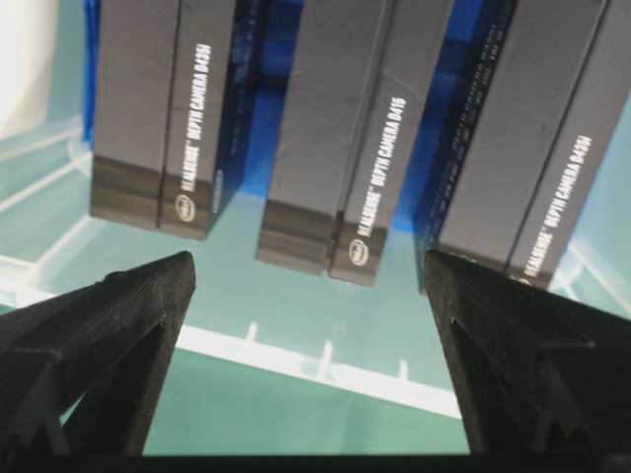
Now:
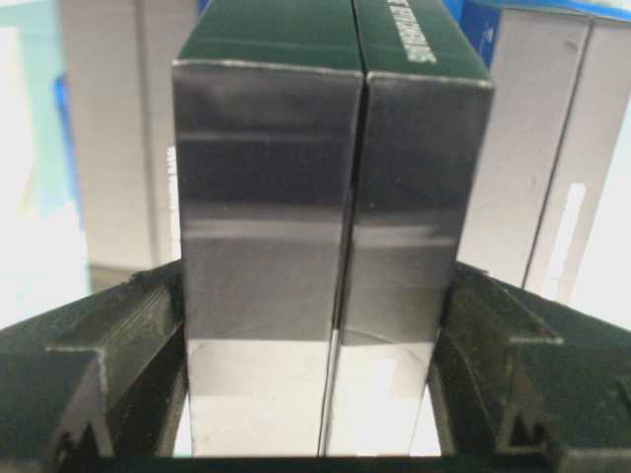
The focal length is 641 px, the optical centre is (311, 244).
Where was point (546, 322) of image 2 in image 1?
on the gripper
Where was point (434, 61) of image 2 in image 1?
out of view
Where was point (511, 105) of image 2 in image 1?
[531, 47]
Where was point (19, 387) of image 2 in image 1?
on the gripper
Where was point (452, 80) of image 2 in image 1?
out of view
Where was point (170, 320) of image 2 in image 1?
on the gripper
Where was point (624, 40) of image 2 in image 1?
out of view
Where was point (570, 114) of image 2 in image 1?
[587, 64]
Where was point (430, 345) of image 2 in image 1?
moved
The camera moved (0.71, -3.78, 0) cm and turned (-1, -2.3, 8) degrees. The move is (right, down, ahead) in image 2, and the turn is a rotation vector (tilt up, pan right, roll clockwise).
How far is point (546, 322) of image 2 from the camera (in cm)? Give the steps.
Match in image 1: it moves with the camera, so can't triangulate
Depth by eye ≈ 10.0 cm
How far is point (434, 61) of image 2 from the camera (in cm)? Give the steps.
Match in image 1: out of view, so can't triangulate
Depth by eye ≈ 10.7 cm
